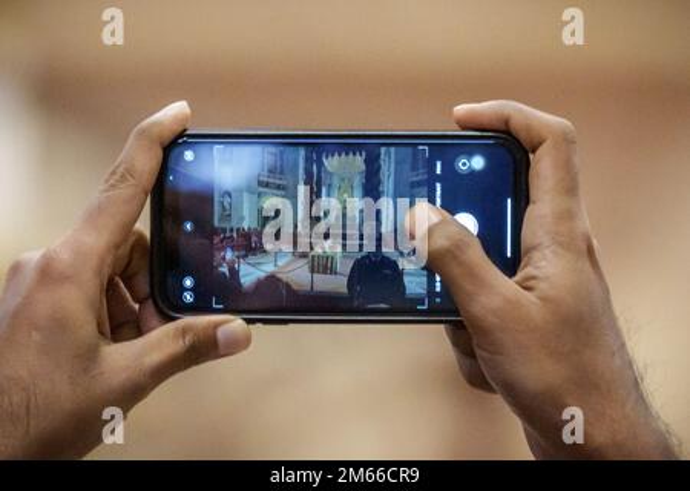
What's the spatial distance between the smartphone @ (325, 223) and pixel (563, 181)? In cm, please. Leave out the unit.
9.6
What's the spatial distance between pixel (391, 175) and pixel (91, 309)? In cm, please. Leave out the unit.
13.0
is the smartphone further away than 85 cm from cam
No
How far into the scene is pixel (91, 309), counting from the camera? In cm, please. Leave out the unit.
43.8
What's the z-distance of pixel (391, 175) from the camera? In cm, please. Leave out the unit.
46.0
Give me the range from the camera to pixel (563, 181). In cm, please. Leave out the unit.
44.9
Work out how far pixel (49, 381) is from the camera's viewpoint. In cm, please. Leave out the unit.
43.4
